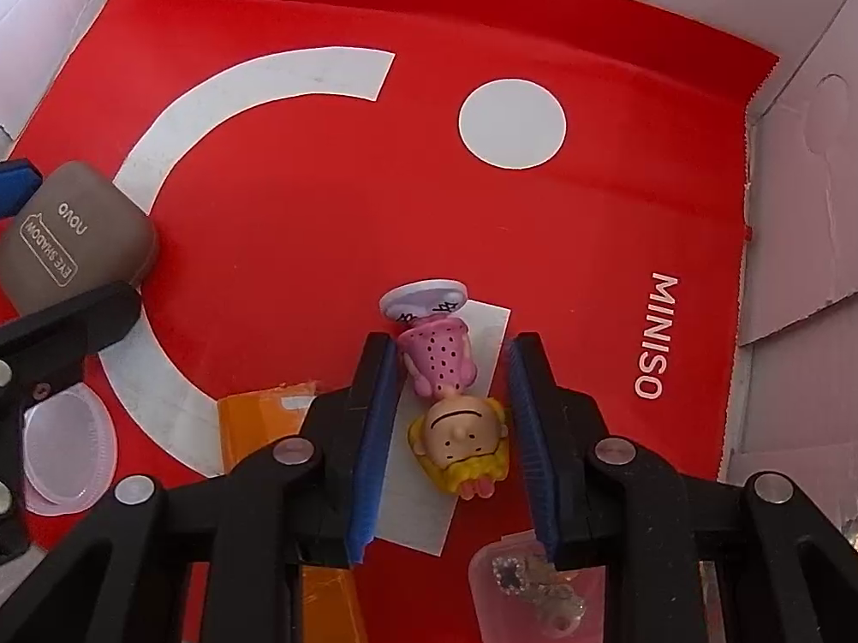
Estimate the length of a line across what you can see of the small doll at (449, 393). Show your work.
Actual size ~ 4.9 cm
Opposite edges: (426, 281), (471, 497)
Apparent size = sqrt((471 - 426)**2 + (497 - 281)**2) = 221 px
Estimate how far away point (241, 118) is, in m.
0.159
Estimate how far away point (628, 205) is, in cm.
14.8
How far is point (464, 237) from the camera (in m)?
0.145
